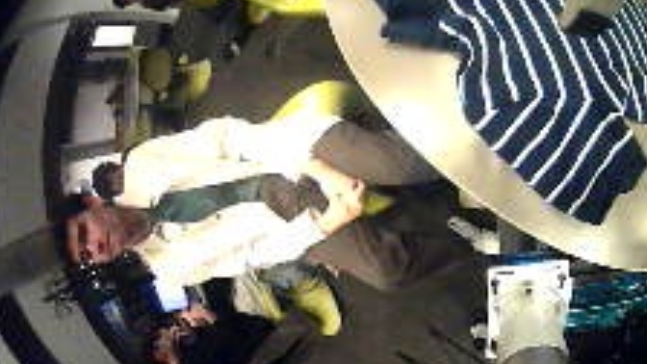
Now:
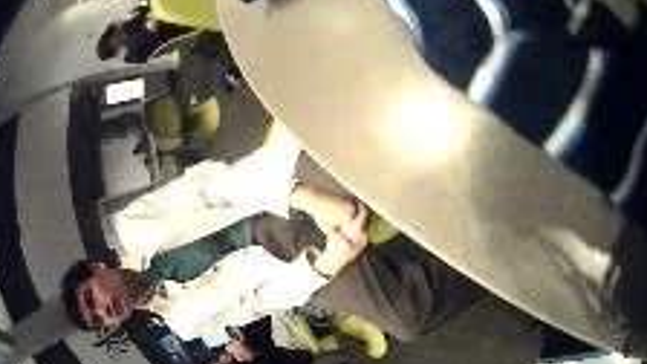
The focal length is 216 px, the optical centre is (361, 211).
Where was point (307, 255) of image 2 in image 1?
[310, 213]
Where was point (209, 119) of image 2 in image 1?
[197, 81]
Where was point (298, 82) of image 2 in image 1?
[401, 93]
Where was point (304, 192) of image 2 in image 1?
[316, 161]
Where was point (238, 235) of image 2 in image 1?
[245, 189]
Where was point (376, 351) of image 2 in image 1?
[330, 328]
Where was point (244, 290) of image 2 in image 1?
[239, 241]
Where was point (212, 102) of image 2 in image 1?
[205, 65]
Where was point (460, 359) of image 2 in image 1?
[408, 341]
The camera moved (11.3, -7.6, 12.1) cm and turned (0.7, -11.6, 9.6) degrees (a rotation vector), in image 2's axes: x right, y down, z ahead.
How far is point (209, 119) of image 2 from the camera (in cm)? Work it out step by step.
Same point in image 1: (197, 81)
Lens distortion: too large to triangulate
Depth ≈ 205.7 cm
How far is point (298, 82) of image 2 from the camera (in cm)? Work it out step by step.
Same point in image 1: (401, 93)
Lens distortion: too large to triangulate
Depth ≈ 11.8 cm
